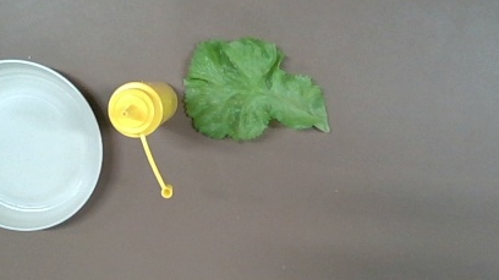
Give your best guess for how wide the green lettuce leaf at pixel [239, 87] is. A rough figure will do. Close to 6 inches.
